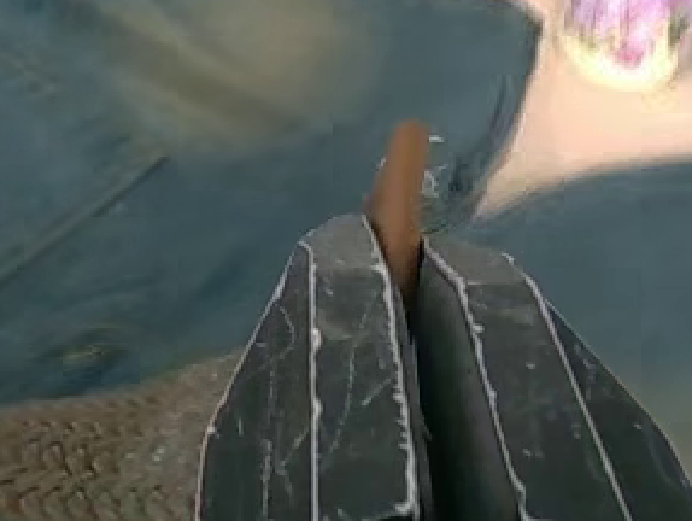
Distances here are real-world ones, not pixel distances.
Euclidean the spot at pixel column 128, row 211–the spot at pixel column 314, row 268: 27 cm
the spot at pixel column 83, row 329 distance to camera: 30 cm
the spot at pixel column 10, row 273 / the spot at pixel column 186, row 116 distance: 10 cm
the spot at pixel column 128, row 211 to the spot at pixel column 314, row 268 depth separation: 26 cm
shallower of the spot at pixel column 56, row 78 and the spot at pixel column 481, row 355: the spot at pixel column 481, row 355
